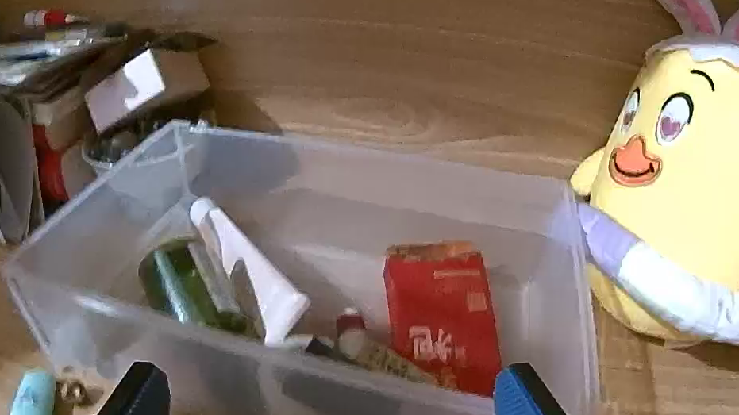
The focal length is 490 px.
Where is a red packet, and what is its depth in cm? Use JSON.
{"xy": [436, 285], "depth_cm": 26.0}
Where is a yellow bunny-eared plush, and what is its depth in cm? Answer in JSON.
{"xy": [705, 163], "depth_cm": 18.1}
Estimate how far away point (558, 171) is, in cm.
34.7
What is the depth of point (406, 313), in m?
0.254
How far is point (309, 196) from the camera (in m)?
0.312
